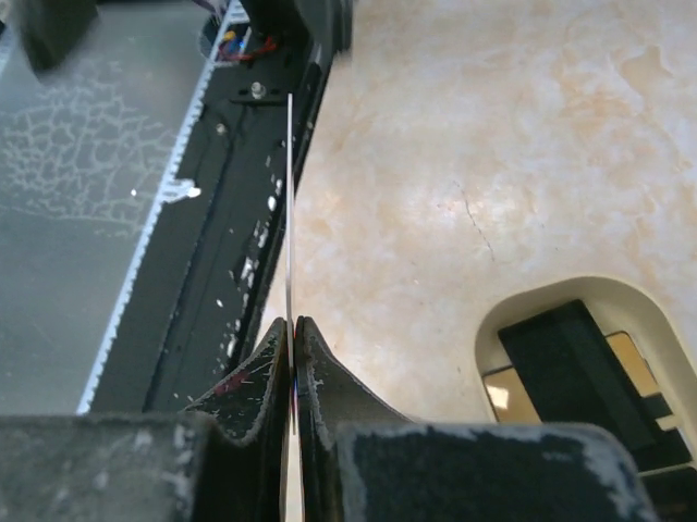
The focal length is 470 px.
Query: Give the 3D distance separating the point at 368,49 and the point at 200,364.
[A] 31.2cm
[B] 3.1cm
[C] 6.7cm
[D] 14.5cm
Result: A
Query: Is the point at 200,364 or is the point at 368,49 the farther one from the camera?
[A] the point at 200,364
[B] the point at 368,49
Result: B
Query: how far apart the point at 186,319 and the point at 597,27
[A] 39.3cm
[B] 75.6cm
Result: A
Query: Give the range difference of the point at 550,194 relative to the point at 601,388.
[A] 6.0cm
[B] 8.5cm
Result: A
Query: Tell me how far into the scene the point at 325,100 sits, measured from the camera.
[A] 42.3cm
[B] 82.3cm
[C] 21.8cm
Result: A
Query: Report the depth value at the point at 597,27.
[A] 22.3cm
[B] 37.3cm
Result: B
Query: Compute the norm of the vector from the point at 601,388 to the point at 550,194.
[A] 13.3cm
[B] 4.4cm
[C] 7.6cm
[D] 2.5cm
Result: A
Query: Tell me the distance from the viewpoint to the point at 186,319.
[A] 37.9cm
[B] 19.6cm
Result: A
